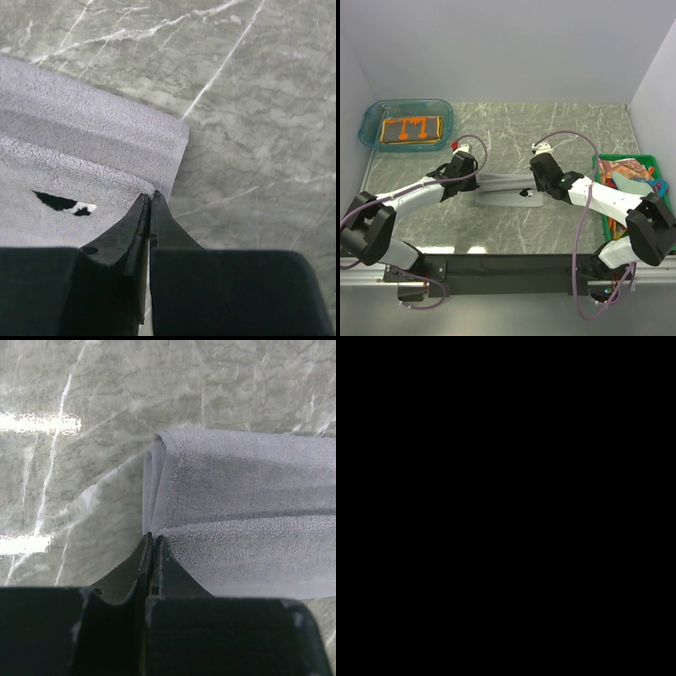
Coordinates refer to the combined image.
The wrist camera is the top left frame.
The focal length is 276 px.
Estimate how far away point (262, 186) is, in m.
0.228
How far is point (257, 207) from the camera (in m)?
0.229
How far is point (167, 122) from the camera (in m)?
0.208
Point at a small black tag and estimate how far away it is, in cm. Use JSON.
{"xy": [62, 203], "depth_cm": 20.1}
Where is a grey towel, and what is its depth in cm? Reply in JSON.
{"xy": [37, 154], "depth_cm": 18.7}
